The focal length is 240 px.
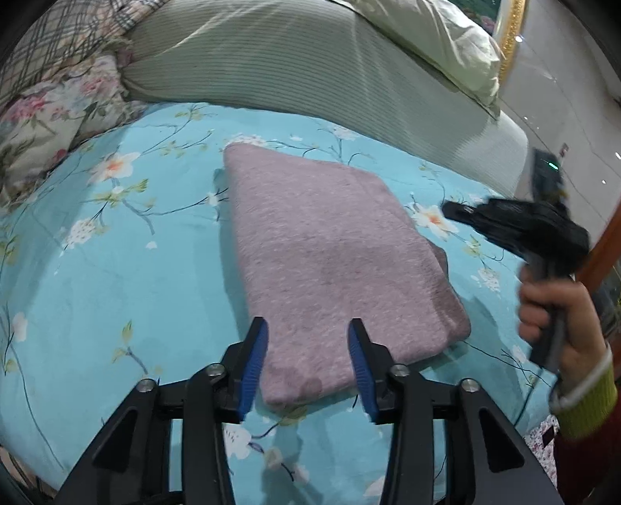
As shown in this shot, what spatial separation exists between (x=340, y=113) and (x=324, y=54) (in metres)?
0.157

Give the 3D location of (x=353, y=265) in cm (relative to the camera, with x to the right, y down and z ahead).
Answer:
(3.9, 1.1, 21.6)

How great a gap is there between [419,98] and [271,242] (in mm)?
606

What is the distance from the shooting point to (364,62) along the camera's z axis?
429mm

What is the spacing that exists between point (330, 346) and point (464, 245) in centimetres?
35.6

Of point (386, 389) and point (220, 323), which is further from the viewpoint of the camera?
point (220, 323)

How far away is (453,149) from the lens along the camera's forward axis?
0.612 m

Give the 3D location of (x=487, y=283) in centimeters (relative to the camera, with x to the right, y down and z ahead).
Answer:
(28.5, 4.7, 31.2)

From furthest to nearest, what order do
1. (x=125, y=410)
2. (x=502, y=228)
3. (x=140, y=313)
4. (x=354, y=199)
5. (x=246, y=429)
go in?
1. (x=354, y=199)
2. (x=502, y=228)
3. (x=140, y=313)
4. (x=246, y=429)
5. (x=125, y=410)

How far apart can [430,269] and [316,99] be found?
46.5cm

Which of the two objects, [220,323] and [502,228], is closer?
[220,323]

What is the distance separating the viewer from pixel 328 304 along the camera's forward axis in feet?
0.608

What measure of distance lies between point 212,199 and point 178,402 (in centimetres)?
27.0

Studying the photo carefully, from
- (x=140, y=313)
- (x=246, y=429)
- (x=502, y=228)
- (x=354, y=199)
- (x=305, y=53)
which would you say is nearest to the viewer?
(x=246, y=429)

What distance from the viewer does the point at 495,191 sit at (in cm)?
71.5

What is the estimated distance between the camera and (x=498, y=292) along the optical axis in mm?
303

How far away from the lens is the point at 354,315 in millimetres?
188

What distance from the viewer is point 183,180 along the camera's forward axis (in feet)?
0.973

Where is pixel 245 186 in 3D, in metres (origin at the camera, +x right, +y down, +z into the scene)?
(-0.067, -0.069, 0.241)

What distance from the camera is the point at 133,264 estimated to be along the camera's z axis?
0.191 m

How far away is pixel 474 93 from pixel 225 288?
84.6cm

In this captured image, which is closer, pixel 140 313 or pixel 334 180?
pixel 140 313

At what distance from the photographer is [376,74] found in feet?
1.491
